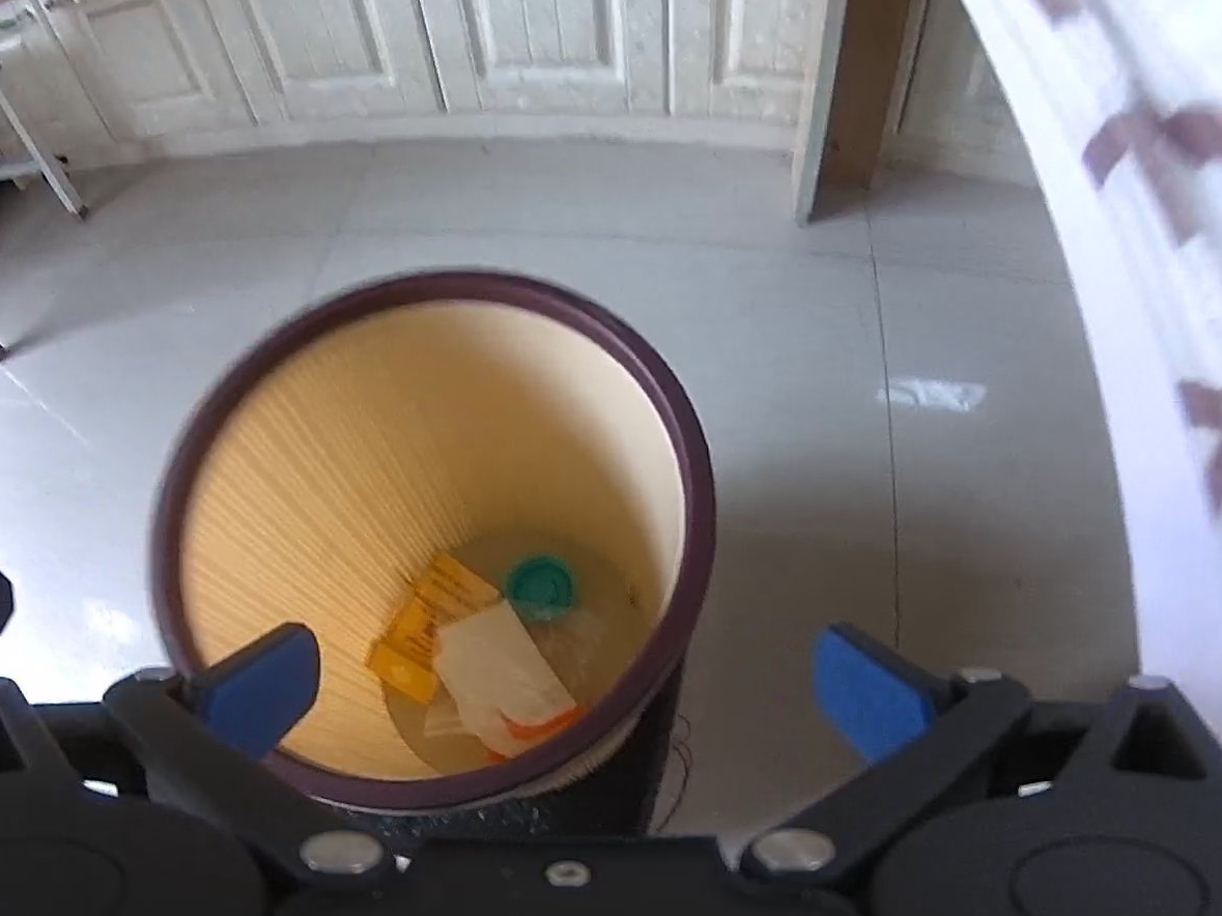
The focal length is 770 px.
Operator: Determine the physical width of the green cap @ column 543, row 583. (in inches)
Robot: 1.9 inches
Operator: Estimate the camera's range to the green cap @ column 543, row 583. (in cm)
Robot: 54.2 centimetres
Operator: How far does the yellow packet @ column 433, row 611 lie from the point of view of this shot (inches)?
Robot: 20.4 inches
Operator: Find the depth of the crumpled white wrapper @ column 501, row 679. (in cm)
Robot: 48.1 centimetres
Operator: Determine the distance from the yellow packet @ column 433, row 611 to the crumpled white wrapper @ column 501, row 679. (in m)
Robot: 0.072 metres
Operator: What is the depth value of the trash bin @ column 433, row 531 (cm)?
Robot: 53.9 centimetres
